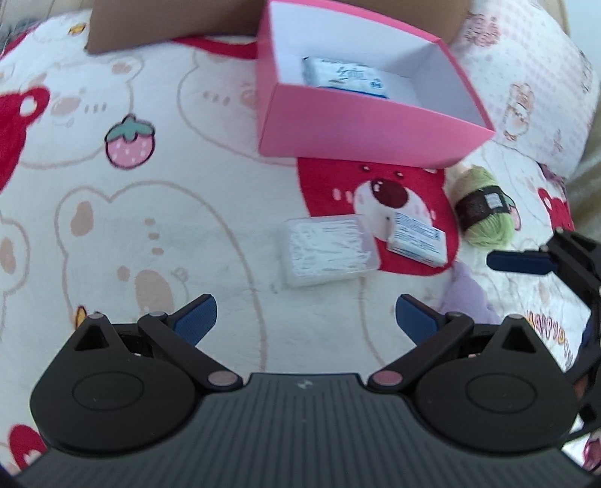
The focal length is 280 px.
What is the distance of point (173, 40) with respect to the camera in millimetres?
315

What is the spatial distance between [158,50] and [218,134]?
19.7 cm

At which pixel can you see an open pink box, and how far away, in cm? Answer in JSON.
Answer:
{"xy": [361, 128], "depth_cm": 26.4}

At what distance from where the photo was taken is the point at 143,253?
0.221m

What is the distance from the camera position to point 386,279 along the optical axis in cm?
28.2

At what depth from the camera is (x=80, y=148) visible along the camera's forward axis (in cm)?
22.8

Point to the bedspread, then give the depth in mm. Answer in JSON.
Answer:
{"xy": [112, 225], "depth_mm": 219}

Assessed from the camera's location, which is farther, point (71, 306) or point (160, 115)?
point (160, 115)

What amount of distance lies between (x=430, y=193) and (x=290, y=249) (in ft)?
0.727

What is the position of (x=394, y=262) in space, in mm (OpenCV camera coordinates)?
(99, 33, 293)

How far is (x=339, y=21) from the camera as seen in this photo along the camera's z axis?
0.312 metres

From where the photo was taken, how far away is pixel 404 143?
0.972 feet

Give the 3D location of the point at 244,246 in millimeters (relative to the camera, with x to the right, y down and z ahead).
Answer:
(-53, 13, 252)

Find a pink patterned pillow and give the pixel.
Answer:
[533, 86]

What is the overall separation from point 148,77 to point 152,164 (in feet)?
0.479

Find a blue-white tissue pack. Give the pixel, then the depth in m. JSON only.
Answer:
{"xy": [346, 77], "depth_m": 0.349}

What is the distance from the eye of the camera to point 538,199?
0.452 meters

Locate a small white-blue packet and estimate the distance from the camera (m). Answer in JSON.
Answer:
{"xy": [417, 244], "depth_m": 0.288}

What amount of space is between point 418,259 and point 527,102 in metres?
0.477

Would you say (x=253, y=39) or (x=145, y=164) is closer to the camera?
(x=145, y=164)

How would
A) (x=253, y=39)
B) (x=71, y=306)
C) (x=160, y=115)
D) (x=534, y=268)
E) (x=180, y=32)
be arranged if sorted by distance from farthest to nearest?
(x=253, y=39) > (x=180, y=32) > (x=160, y=115) > (x=71, y=306) > (x=534, y=268)

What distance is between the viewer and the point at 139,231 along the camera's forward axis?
22.7 cm

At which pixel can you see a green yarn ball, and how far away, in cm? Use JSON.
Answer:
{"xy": [483, 210], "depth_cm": 30.1}
